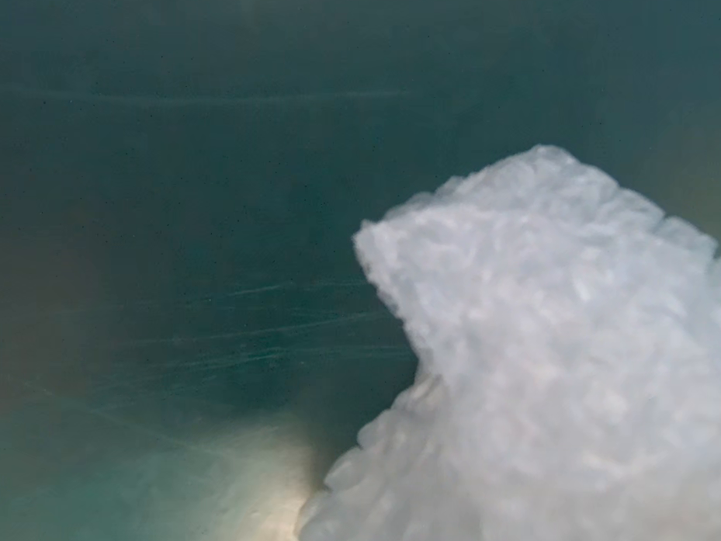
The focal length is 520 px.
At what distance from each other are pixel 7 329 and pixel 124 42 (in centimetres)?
6.1

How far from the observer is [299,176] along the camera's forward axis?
12.1cm

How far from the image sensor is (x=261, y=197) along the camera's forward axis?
0.399ft

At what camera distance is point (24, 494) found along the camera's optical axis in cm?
13.1

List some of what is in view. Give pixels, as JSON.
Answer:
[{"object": "bubble wrap", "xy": [643, 438]}]

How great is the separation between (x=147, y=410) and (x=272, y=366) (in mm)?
28

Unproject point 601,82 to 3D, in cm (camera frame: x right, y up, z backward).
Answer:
(6.0, 4.4, -12.0)

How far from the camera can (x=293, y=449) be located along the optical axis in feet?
0.44

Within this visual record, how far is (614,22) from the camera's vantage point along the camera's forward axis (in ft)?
0.38

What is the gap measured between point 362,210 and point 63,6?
0.231 feet

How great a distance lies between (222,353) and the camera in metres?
0.13

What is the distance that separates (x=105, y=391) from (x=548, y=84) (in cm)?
12.1

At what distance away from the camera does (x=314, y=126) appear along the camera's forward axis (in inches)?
4.69

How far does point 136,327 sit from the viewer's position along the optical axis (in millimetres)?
126

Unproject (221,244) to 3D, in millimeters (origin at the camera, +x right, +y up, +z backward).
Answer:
(-30, 6, -123)
